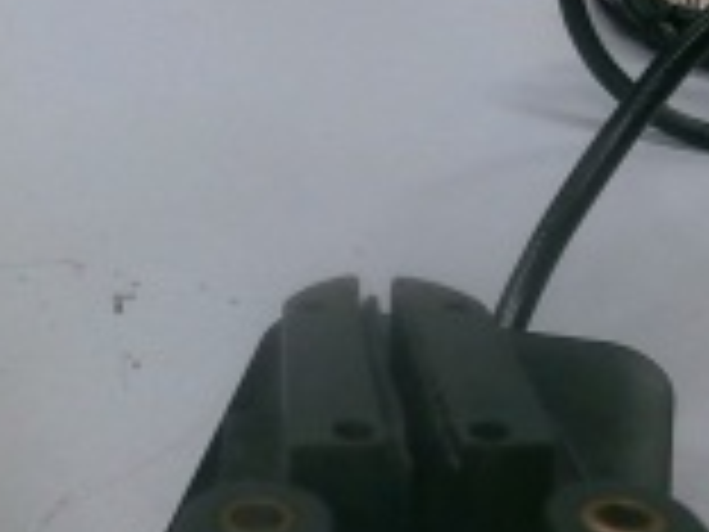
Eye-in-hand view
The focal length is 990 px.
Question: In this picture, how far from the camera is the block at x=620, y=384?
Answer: 4.8 inches

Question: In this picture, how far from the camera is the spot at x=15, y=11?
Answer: 15.5 inches

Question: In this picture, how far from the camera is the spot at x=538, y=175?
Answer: 11.0 inches

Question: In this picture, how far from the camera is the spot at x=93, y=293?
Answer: 9.8 inches

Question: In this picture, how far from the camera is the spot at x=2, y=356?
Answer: 9.2 inches

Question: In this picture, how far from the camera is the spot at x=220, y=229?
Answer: 10.6 inches

